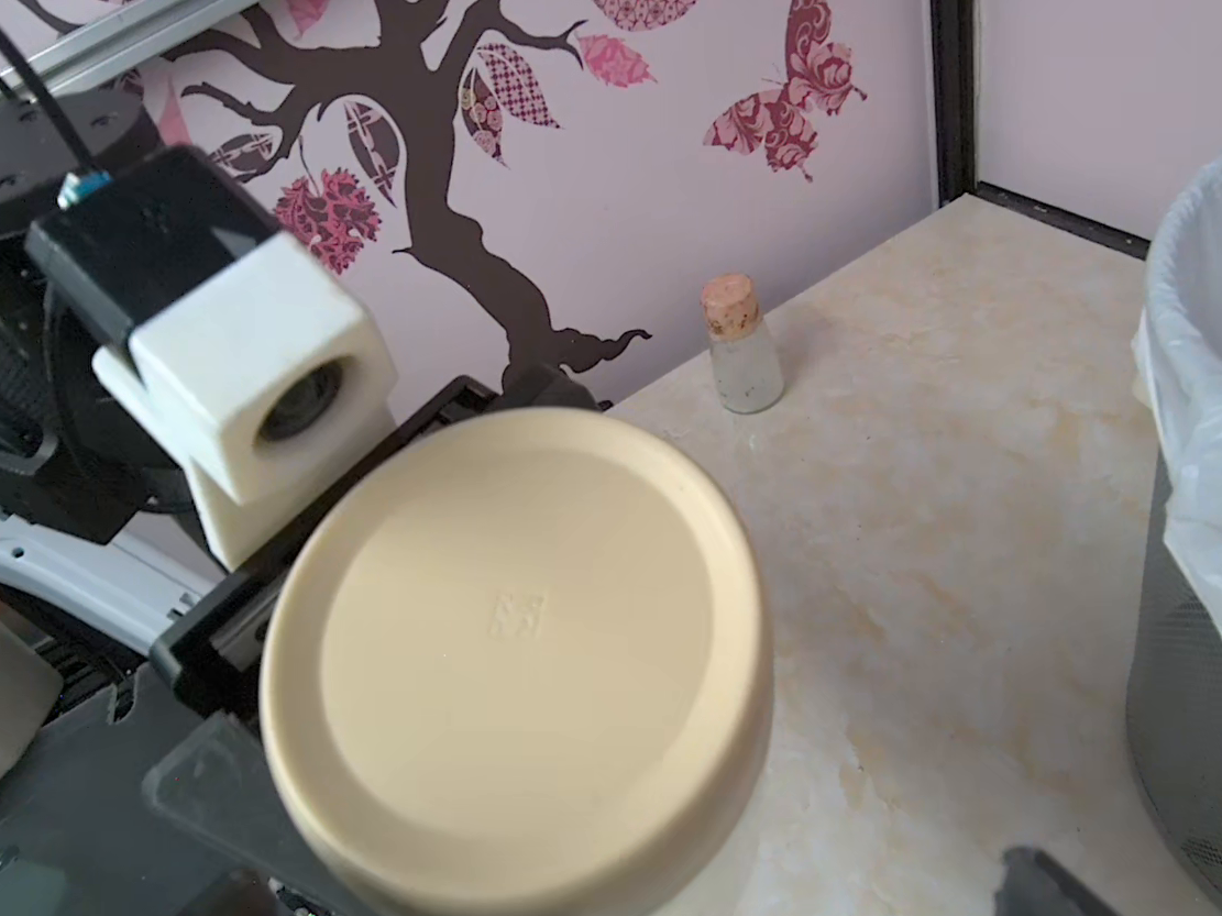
(1) After rotating the photo 90 degrees counterclockwise, is the beige lid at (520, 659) lower or higher than the corked bottle at (740, 343)?
Solution: lower
(2) Loading items starting from the right side of the image, is the beige lid loaded before or after the corked bottle at (740, 343)?
Solution: after
